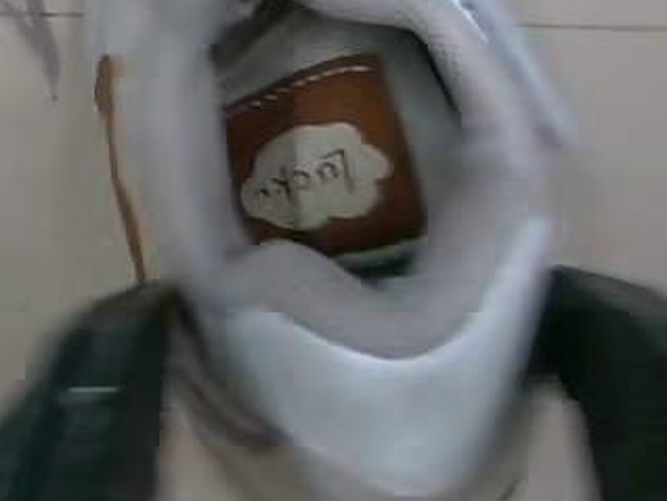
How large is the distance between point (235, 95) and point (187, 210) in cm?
2.4

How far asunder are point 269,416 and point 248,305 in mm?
12

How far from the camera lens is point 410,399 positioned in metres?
0.085

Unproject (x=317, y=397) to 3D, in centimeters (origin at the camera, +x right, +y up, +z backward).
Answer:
(-0.2, -1.5, -8.5)

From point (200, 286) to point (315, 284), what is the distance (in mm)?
13

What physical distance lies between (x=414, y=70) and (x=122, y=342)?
0.061m

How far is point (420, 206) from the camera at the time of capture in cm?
11.2

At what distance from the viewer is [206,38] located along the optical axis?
4.16 inches

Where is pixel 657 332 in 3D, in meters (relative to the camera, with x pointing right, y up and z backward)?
(0.030, -0.008, -0.079)

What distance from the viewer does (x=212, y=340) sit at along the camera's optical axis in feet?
0.307

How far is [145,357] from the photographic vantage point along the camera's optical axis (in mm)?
81

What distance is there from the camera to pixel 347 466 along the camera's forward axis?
0.083 meters

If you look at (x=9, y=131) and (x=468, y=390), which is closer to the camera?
(x=468, y=390)

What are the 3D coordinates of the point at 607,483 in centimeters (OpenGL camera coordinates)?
(2.7, -2.3, -8.3)

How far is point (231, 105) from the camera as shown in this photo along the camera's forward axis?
113 millimetres

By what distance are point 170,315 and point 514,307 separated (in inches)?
1.55

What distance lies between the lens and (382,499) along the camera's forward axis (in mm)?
84

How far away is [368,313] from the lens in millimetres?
90

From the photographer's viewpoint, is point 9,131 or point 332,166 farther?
point 9,131
